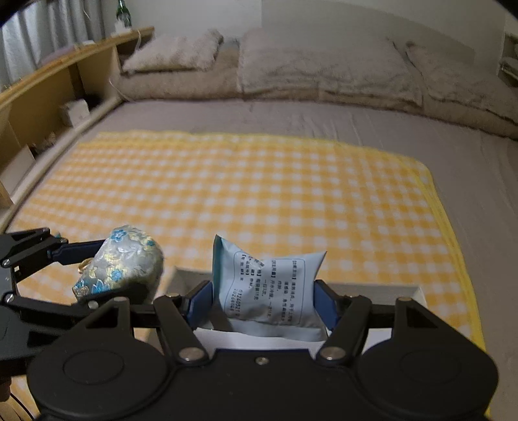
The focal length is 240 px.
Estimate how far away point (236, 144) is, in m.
0.564
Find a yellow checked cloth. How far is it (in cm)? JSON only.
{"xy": [277, 196], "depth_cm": 44.2}
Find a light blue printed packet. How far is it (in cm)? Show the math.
Position in the image: (265, 297)
Edge pixels: (213, 283), (313, 293)
Span in pixels = sqrt((313 - 213)^2 + (293 - 283)^2) = 100 px
Actual span ≈ 5.4 cm
Depth = focal length * actual span / span in pixels = 240 * 5.4 / 100 = 13.0 cm
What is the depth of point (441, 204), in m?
0.429
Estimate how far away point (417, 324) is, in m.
0.070
